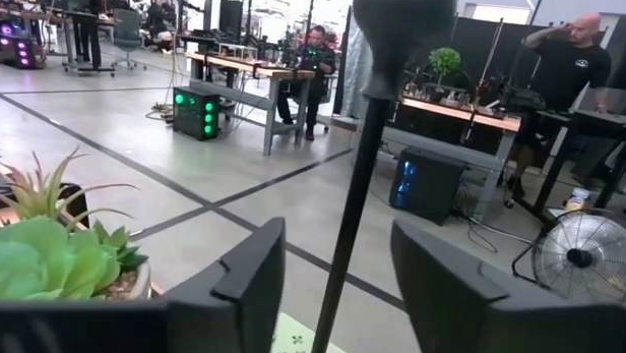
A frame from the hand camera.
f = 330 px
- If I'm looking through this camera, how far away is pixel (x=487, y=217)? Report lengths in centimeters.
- About 279.2cm
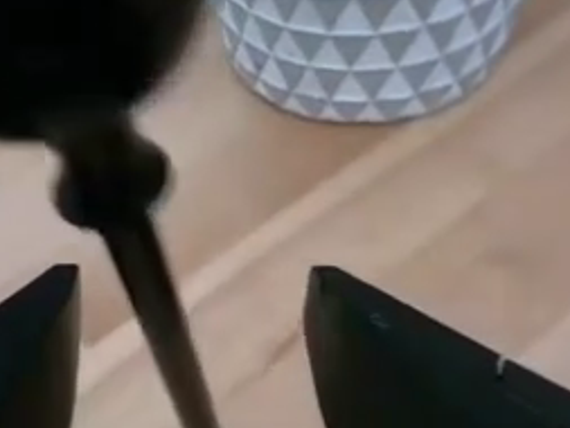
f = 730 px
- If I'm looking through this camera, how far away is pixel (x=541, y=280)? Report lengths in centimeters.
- About 27.3cm
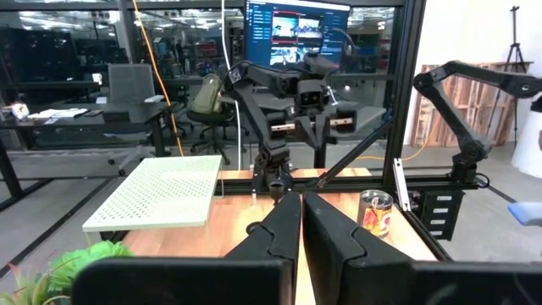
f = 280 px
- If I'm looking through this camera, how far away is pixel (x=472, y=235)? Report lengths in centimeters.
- About 190.3cm
